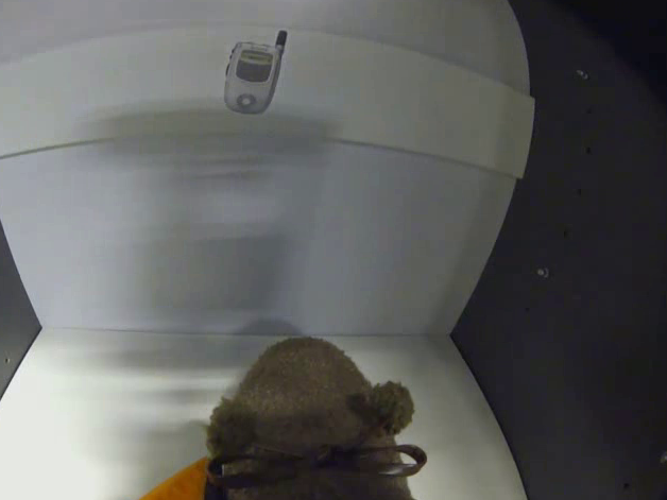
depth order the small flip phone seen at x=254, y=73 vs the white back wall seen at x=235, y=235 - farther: the white back wall
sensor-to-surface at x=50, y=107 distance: 13.2 centimeters
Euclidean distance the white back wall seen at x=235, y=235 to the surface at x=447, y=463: 21.2 centimeters
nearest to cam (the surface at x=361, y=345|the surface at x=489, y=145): the surface at x=489, y=145
